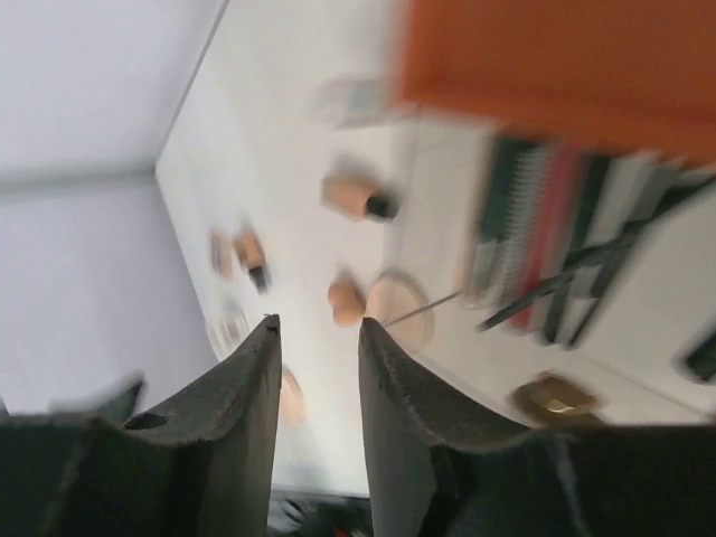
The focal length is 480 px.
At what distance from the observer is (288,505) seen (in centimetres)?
76.3

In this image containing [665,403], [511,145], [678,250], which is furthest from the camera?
[665,403]

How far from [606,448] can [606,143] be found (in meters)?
0.113

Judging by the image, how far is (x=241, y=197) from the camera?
2.456 feet

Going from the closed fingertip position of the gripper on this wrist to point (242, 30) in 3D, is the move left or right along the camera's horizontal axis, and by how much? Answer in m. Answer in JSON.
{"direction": "left", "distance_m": 0.147}

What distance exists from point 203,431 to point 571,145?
0.178 m

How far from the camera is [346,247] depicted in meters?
0.575

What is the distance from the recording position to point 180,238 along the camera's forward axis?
99.0 centimetres

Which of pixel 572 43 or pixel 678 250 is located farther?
pixel 678 250

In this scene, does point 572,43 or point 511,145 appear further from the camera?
point 511,145

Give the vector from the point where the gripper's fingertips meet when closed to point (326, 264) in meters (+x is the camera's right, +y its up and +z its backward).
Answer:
(-0.030, 0.022, -0.466)

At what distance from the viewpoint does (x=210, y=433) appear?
0.208ft

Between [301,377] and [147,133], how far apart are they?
0.589m

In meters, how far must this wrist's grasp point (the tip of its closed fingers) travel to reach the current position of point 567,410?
0.109

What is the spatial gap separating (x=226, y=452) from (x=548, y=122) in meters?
0.122

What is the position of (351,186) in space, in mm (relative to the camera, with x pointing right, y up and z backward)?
(-7, 86, -504)

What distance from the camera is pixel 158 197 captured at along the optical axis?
1.065 meters

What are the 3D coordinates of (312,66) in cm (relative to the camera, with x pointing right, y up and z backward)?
(-5.3, 23.2, -55.2)

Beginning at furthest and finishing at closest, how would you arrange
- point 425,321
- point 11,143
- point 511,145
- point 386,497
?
1. point 11,143
2. point 425,321
3. point 511,145
4. point 386,497

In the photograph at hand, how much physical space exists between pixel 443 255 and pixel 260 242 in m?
0.353

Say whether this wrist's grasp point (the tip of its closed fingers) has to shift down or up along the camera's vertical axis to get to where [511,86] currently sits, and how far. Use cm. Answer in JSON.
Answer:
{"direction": "up", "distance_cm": 7.0}

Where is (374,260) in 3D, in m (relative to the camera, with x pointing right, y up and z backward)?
(0.017, 0.009, -0.543)

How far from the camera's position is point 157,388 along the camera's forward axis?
94.3 cm

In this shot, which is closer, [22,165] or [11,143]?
[11,143]

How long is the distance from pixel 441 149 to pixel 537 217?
9.68 inches

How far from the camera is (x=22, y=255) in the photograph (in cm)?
87.3

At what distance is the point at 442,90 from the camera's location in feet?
0.529
